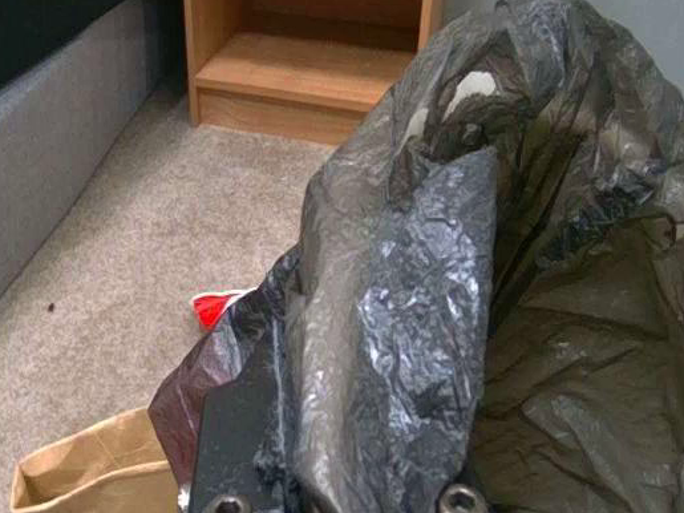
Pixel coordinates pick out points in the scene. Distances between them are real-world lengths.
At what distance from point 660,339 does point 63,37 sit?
0.836 meters

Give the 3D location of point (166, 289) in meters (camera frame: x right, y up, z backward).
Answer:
(-0.230, -0.032, -0.827)

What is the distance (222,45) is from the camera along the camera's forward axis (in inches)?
47.30

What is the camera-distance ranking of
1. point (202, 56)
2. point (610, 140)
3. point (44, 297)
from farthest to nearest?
point (202, 56) → point (44, 297) → point (610, 140)

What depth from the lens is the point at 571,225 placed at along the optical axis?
0.189 metres

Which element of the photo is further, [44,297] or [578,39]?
[44,297]

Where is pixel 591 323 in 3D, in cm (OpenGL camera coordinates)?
(7.3, -1.5, -20.3)

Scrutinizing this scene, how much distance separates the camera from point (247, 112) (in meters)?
1.135

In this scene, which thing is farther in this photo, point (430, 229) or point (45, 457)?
point (45, 457)

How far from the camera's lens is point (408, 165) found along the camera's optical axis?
149 mm

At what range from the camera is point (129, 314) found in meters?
0.788

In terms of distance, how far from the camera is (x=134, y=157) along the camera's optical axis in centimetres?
103.7

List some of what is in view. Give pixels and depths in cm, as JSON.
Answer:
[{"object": "black bag liner", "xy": [477, 275], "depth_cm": 13.4}]

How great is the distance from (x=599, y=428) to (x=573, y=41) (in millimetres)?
89

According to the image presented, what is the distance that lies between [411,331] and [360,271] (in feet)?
0.049

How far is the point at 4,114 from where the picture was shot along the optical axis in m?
0.744

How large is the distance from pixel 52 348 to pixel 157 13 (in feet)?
1.909

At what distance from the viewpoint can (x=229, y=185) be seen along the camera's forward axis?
3.300 ft
